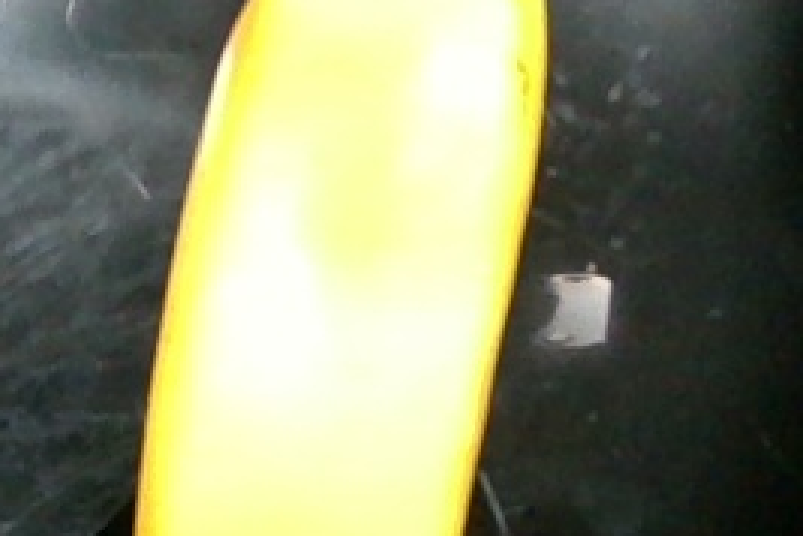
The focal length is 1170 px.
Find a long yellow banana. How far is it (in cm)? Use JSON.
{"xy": [368, 143], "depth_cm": 11.1}
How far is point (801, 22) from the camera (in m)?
0.149
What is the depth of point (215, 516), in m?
0.114
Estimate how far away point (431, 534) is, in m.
0.116
